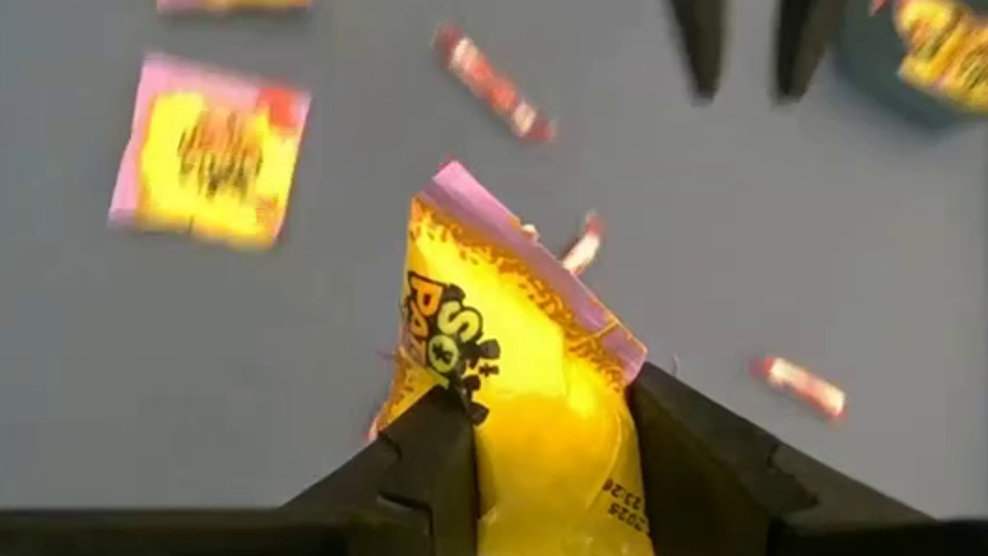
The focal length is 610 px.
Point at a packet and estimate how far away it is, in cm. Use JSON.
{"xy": [515, 339], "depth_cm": 9.0}
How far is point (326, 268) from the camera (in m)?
0.311
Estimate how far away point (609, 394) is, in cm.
9.2
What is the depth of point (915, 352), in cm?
44.5
